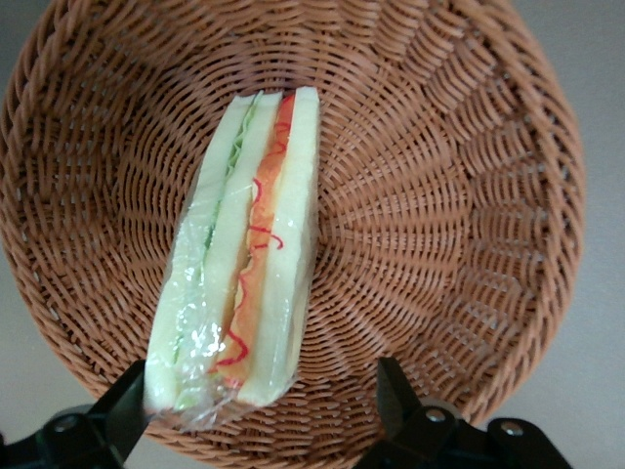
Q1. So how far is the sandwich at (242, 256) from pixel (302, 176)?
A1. ~4.3cm

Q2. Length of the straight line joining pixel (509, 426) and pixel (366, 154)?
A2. I get 14.8cm.

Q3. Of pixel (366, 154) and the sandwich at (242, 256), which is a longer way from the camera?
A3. Pixel (366, 154) lies farther out.

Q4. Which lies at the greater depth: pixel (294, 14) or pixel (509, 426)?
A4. pixel (294, 14)

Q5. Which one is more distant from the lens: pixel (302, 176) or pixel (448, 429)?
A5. It would be pixel (302, 176).

